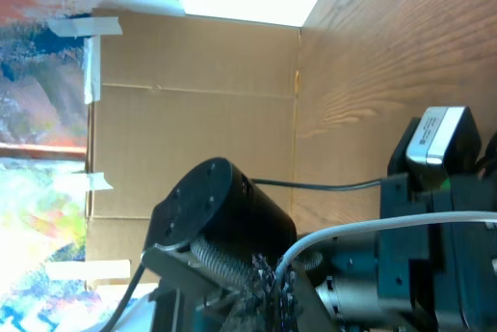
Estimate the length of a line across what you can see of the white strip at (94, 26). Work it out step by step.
Actual size ~ 18.4 cm
Edges: (49, 28), (119, 25)
Apparent size = sqrt((119 - 49)**2 + (28 - 25)**2) = 70 px
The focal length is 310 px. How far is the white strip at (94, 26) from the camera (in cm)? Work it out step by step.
Distance = focal length * actual size / apparent size = 310 * 18.4 / 70 = 81.5 cm
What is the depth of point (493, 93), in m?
0.260
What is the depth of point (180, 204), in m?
0.162
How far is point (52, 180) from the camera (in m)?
0.866
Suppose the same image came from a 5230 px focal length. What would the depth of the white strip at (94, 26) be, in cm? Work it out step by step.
Distance = focal length * actual size / apparent size = 5230 * 18.4 / 70 = 1374.7 cm
